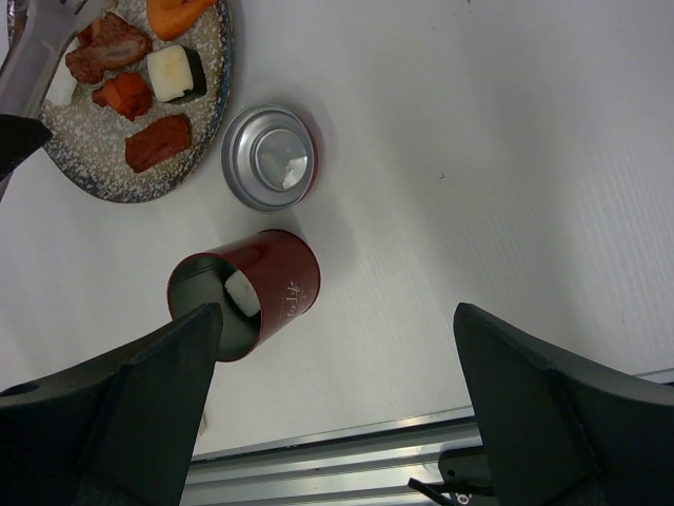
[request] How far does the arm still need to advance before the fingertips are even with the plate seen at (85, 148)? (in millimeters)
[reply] ~285 millimeters
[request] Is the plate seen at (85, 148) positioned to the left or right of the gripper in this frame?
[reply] left
